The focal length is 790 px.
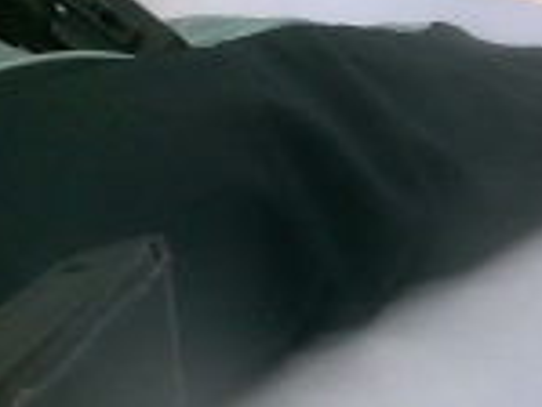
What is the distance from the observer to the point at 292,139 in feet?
0.73

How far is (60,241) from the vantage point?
20.0 cm

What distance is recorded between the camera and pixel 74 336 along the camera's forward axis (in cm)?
7.9

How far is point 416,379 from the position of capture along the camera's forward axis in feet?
0.69

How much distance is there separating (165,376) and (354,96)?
0.16m

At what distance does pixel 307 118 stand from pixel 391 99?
4.2 cm

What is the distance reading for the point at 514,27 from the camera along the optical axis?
17.29 inches

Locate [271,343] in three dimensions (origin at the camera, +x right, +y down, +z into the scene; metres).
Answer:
(0.001, 0.037, 0.214)

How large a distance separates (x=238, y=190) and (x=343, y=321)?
5.1cm

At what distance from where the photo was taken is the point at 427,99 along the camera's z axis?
10.47 inches

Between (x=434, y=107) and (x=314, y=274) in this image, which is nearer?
(x=314, y=274)

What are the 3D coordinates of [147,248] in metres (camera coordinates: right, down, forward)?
(-0.014, 0.005, 0.097)

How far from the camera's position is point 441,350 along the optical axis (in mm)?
218

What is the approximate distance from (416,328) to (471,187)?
0.171 ft

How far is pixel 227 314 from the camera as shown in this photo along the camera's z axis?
209 millimetres

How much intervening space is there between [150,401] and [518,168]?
197 mm

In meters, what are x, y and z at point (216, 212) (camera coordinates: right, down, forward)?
(-0.013, 0.002, 0.209)

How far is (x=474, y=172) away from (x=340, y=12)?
0.25 m

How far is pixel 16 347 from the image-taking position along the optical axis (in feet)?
0.25

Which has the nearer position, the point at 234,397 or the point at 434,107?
the point at 234,397
